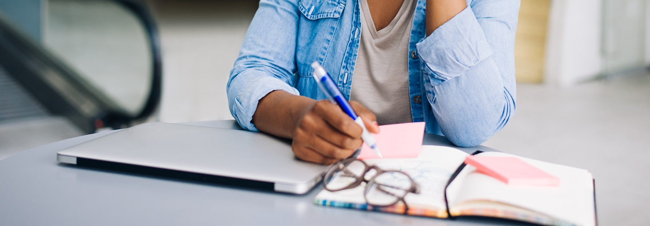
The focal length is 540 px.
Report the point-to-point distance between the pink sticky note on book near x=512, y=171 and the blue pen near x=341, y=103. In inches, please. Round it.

They're about 8 in apart.

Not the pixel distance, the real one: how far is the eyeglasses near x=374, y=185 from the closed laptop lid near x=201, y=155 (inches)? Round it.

It comes to 8 in.

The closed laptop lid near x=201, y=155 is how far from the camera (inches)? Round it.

The camera is 25 in from the closed laptop lid near x=201, y=155.

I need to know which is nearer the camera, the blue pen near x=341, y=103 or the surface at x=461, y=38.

Pretty sure it's the blue pen near x=341, y=103.

